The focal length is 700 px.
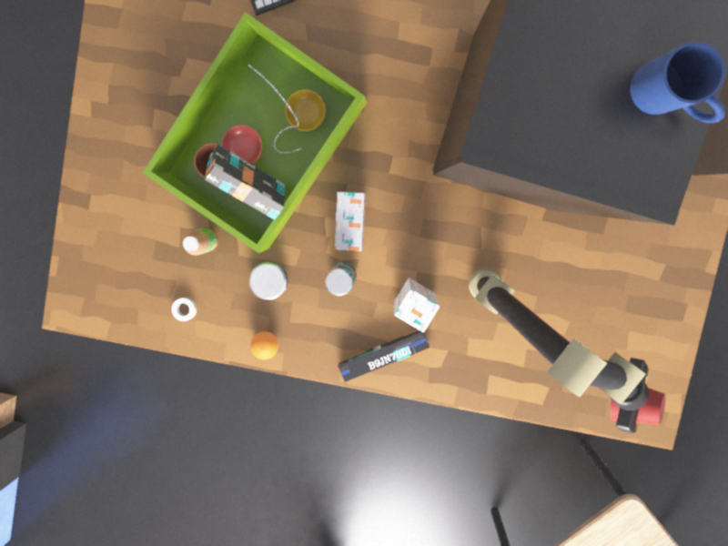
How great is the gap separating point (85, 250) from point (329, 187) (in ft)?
1.952

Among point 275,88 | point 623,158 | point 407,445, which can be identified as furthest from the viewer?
point 407,445

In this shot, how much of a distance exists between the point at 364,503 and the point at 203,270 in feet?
3.838

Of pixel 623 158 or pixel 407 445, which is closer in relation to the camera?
pixel 623 158

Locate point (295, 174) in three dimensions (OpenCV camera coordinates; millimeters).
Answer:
(-157, -225, 1607)

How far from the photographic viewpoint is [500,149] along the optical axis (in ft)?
2.964

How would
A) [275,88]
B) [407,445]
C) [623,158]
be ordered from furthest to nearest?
[407,445] → [275,88] → [623,158]

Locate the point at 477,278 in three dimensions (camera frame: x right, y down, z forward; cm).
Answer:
(25.5, 1.1, 158.3)

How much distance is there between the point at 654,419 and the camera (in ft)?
4.288

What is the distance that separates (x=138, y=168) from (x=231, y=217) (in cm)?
24.6

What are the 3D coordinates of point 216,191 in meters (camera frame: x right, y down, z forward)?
(-0.340, -0.187, 1.619)

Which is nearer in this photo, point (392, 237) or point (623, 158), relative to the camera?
point (623, 158)

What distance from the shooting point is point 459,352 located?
164.0cm

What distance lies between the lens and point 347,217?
5.031 feet

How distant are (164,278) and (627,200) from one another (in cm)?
110.4

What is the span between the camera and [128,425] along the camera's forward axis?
2420 mm

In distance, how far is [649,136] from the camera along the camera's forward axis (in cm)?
89.3

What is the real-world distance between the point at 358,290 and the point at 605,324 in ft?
1.875

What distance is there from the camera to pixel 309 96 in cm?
157.5

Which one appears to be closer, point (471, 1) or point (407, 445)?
point (471, 1)

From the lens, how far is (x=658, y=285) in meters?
1.602

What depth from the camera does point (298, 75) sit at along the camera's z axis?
1581mm

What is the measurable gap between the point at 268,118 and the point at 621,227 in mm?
833
